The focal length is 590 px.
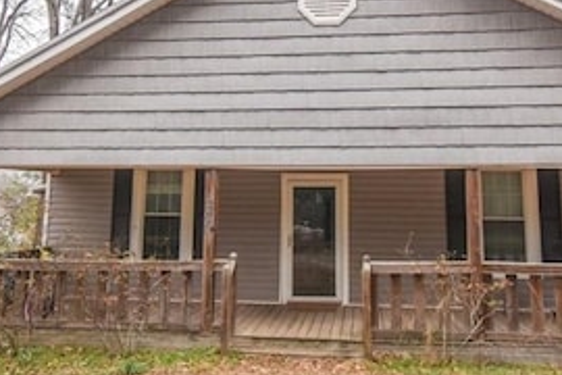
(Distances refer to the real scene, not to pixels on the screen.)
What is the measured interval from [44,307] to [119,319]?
42.0 inches

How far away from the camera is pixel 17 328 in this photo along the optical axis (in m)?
7.75

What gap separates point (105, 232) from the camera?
10.1 m

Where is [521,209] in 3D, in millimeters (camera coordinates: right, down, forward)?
(3608, 306, 8809)

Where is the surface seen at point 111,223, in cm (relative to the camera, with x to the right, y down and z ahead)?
(-274, 55, 985)

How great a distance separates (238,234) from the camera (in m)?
9.62

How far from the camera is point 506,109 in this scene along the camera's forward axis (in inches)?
275

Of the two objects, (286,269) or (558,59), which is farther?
(286,269)

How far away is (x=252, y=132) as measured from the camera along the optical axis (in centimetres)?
747

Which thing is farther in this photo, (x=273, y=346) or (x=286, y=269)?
(x=286, y=269)

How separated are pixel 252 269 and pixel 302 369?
9.67 feet

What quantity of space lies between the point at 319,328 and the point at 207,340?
1.45 m

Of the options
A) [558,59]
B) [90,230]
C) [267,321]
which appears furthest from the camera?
[90,230]

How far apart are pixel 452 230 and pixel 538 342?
229 centimetres

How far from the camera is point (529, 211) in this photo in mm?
8715

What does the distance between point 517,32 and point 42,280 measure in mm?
6686

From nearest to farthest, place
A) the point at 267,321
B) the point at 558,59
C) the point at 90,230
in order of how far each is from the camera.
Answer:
the point at 558,59, the point at 267,321, the point at 90,230

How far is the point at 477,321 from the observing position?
699cm

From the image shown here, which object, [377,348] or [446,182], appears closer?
[377,348]

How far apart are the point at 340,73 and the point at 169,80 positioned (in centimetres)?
223

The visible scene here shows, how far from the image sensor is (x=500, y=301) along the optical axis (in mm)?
7884

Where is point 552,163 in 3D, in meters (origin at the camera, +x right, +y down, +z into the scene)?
(3.18, -0.29, 6.81)

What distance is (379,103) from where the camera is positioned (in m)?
7.21
